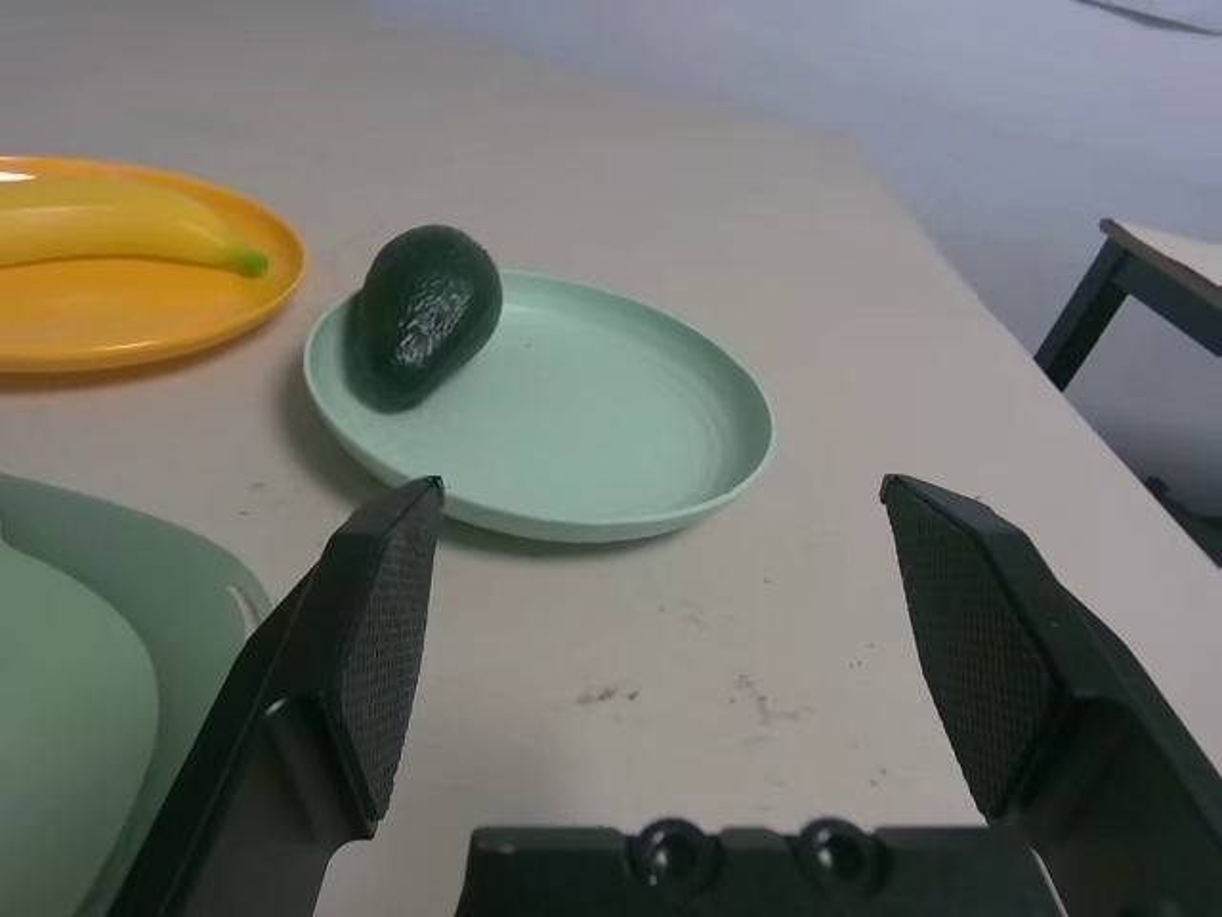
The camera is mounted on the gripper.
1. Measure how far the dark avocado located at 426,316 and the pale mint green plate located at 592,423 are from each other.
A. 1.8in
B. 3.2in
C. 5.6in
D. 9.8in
B. 3.2in
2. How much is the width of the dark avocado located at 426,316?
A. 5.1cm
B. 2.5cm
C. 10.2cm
A. 5.1cm
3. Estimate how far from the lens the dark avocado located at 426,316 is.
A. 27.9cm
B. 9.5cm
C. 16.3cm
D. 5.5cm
A. 27.9cm
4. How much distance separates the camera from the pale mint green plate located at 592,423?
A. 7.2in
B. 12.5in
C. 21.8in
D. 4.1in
B. 12.5in
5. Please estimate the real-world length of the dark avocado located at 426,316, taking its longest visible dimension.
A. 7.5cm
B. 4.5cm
A. 7.5cm
